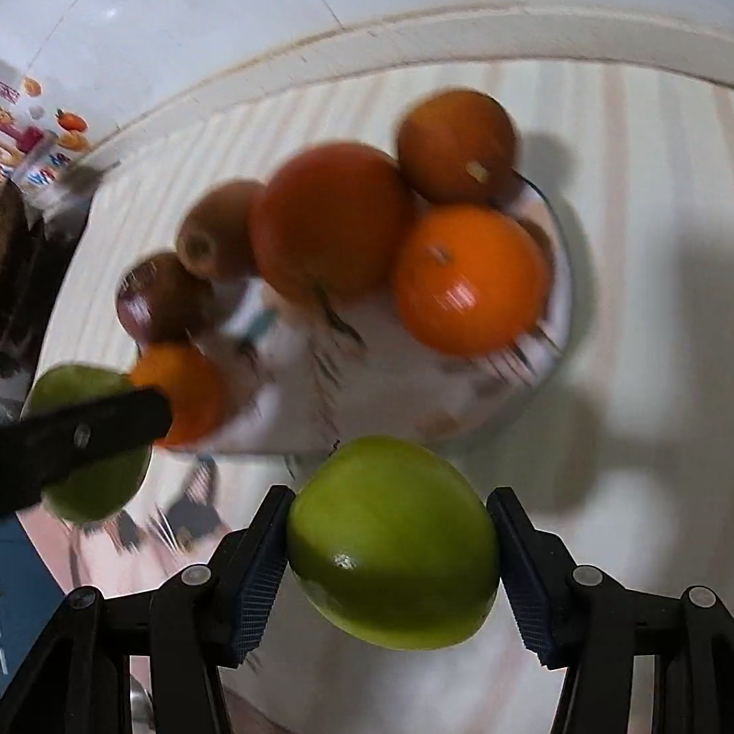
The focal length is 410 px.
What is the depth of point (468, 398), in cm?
17.0
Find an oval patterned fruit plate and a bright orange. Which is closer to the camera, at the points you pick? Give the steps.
Oval patterned fruit plate: pixel (313, 383), depth ≈ 21.2 cm
Bright orange: pixel (468, 274), depth ≈ 13.8 cm
Depths: 13.8 < 21.2
Answer: bright orange
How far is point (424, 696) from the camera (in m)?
0.161
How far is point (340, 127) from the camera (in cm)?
26.2
